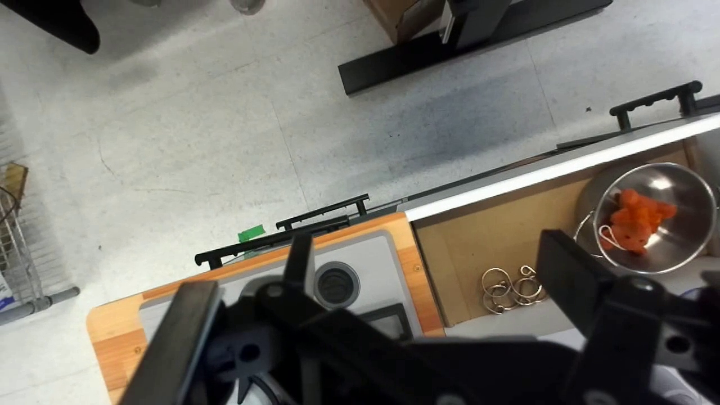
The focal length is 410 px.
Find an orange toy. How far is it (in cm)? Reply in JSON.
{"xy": [637, 221], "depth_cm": 43.9}
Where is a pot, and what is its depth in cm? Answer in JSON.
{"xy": [692, 228], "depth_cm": 43.1}
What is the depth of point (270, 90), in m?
1.016
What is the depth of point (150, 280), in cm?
108.2
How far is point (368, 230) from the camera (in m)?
0.432
